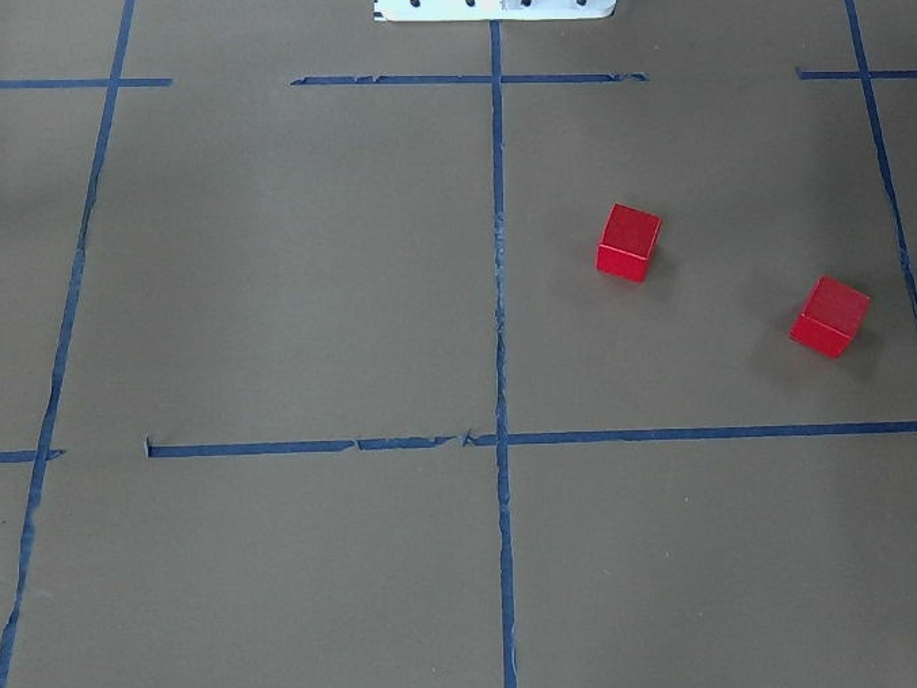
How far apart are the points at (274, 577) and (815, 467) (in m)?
0.477
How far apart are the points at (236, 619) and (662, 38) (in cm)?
71.7
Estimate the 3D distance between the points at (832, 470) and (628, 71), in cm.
47.3
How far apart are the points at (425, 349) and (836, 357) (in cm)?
38.2
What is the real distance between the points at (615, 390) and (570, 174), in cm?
23.8
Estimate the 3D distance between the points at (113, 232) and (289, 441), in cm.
28.2
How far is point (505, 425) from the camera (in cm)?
84.3
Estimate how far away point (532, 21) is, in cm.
102.7
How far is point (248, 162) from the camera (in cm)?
94.1
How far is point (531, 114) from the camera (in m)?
0.980
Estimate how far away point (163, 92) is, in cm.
97.0
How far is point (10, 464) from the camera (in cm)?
81.0
